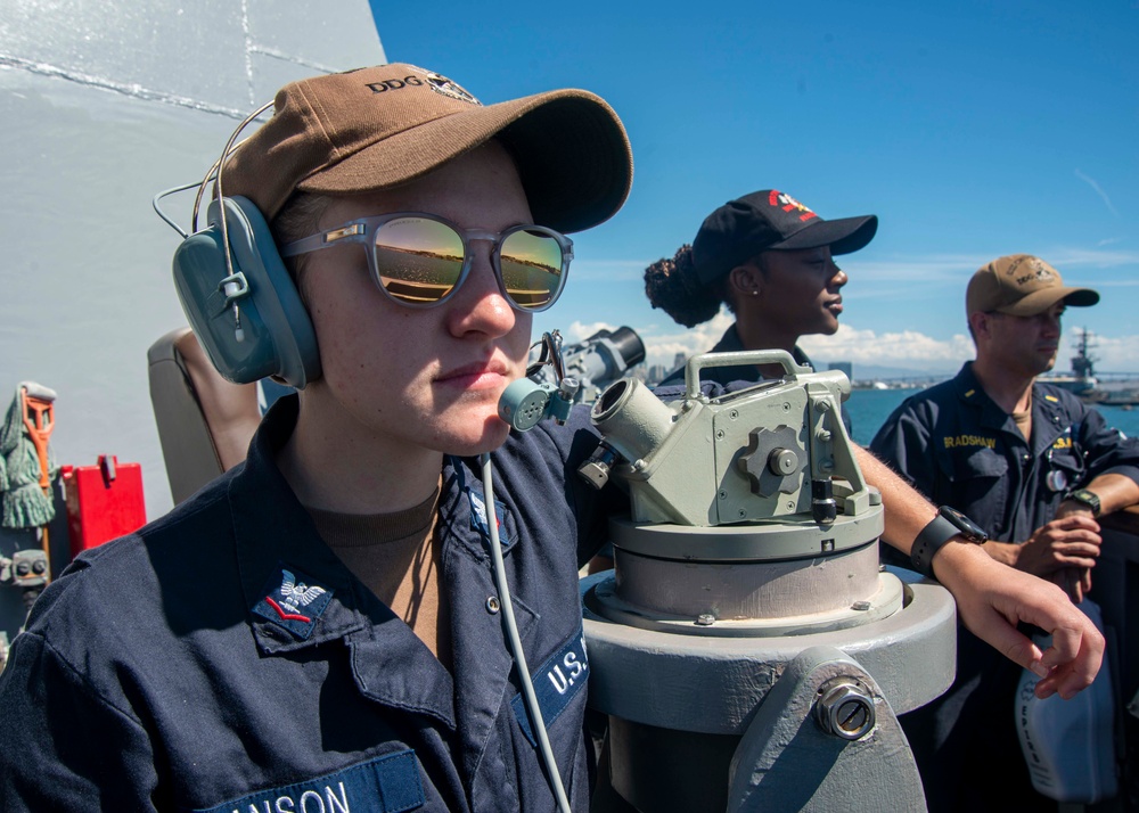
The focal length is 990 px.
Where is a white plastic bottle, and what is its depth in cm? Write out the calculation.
Position in the image: (1068, 733)
Edges: (1073, 802), (1078, 606)
Size in the image = √((1078 − 1073)² + (802 − 606)²) = 196 px
True size ≈ 21.5 cm
Depth = focal length × true size ÷ size in the image = 990 × 21.5 ÷ 196 = 108.6 cm
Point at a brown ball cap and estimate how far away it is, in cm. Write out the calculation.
Position in the image: (429, 136)
Edges: (242, 142), (631, 153)
Size in the image = √((631 − 242)² + (153 − 142)²) = 389 px
True size ≈ 23.1 cm
Depth = focal length × true size ÷ size in the image = 990 × 23.1 ÷ 389 = 58.8 cm
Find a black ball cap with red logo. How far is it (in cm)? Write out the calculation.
Position in the image: (770, 232)
Edges: (693, 241), (877, 221)
Size in the image = √((877 − 693)² + (241 − 221)²) = 185 px
True size ≈ 24.2 cm
Depth = focal length × true size ÷ size in the image = 990 × 24.2 ÷ 185 = 129.5 cm
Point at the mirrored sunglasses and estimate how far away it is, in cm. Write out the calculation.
Position in the image: (448, 257)
Edges: (288, 244), (568, 269)
Size in the image = √((568 − 288)² + (269 − 244)²) = 281 px
True size ≈ 16.3 cm
Depth = focal length × true size ÷ size in the image = 990 × 16.3 ÷ 281 = 57.4 cm
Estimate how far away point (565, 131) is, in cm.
64.5
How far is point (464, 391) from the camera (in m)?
0.582
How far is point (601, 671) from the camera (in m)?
0.665
